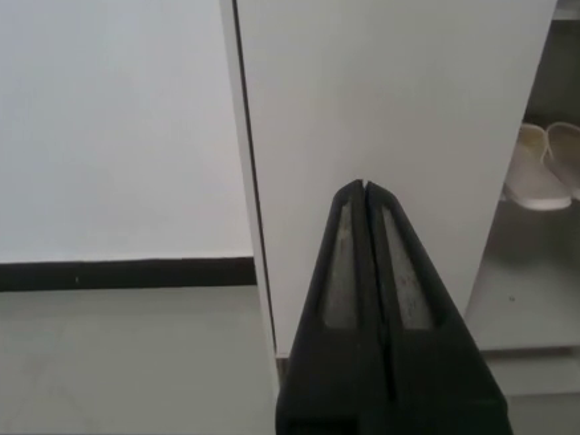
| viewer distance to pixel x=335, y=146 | 352 mm |
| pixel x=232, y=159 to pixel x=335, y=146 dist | 330 mm |
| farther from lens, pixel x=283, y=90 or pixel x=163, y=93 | pixel x=163, y=93 |
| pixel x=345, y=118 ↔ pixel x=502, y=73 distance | 124 mm |
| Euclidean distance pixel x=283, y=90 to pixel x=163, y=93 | 335 mm |
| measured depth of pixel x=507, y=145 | 357 mm |
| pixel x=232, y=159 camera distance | 658 mm |
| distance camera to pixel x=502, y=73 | 318 mm |
